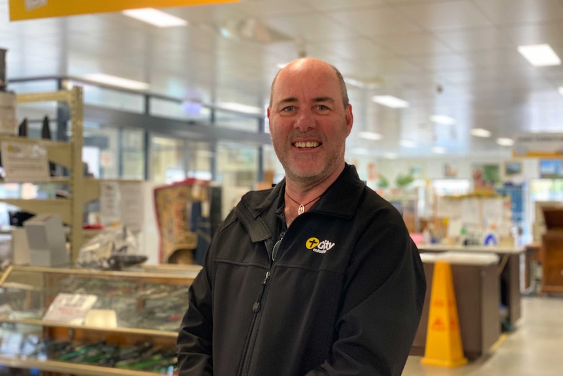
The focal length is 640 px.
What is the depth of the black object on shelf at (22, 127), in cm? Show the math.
Edge pixels: (25, 117), (24, 137)
Actual size ≈ 12.7 cm
Size in pixels = √((25 - 24)² + (137 - 117)²) = 20 px
Depth = focal length × actual size / size in pixels = 640 × 12.7 / 20 = 406.4 cm
